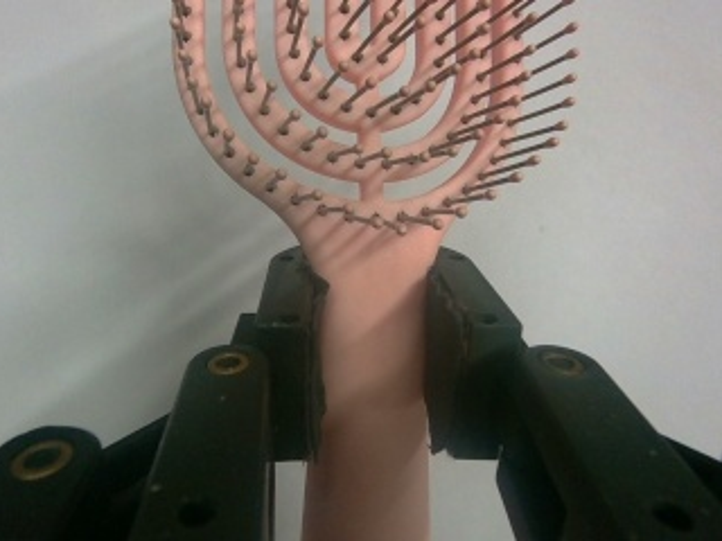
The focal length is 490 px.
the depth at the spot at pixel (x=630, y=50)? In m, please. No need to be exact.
0.25 m
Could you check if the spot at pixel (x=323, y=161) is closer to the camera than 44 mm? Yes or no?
no
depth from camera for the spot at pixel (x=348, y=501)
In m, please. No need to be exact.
0.09 m
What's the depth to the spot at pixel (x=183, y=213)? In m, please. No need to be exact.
0.18 m
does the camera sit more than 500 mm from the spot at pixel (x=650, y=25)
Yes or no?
no
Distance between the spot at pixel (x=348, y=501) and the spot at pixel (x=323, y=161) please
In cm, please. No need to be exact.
6 cm
